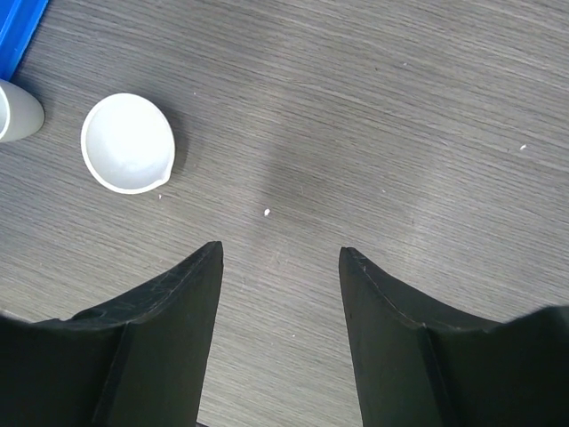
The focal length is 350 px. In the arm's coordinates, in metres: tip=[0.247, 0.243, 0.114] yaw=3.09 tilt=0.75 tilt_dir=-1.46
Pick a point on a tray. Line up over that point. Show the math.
Tray: pixel (20, 15)
Where the gripper would land: (301, 219)
Gap right in the image ~ -0.189 m
Gap up in the image ~ 0.136 m
Image right, in the arm's axes = (cos(yaw), sin(yaw)) = (cos(3.09), sin(3.09)) = (-0.999, 0.052)
Image up, in the arm's axes = (-sin(yaw), cos(yaw)) = (-0.052, -0.999)
Move = gap right * image right + gap up * image up = -0.189 * (-0.999, 0.052) + 0.136 * (-0.052, -0.999) = (0.182, -0.146) m
Goal = tip + move = (0.247, 0.243) + (0.182, -0.146) = (0.429, 0.097) m
Length of the move = sqrt(0.182**2 + (-0.146)**2) = 0.233 m
Already lined up (within 0.02 m)? 0.233 >= 0.02, so no
